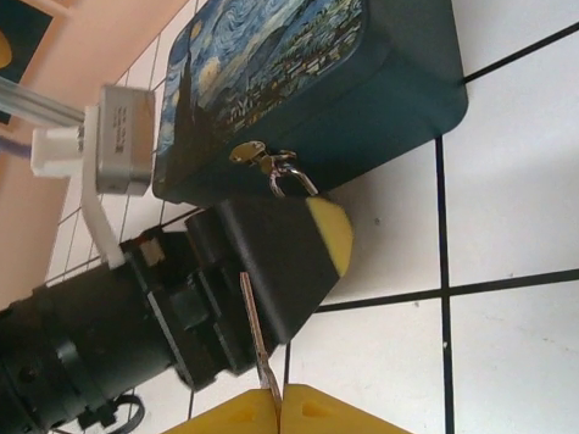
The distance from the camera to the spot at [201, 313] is 0.178 m.
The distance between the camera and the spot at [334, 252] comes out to 0.198 m.
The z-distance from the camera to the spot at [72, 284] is 0.192 m.
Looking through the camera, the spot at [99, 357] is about 0.180 m away.
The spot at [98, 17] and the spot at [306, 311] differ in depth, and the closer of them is the spot at [306, 311].
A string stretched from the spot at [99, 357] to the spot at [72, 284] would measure 0.033 m.
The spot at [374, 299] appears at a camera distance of 0.235 m.
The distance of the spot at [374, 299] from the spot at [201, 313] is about 0.094 m.
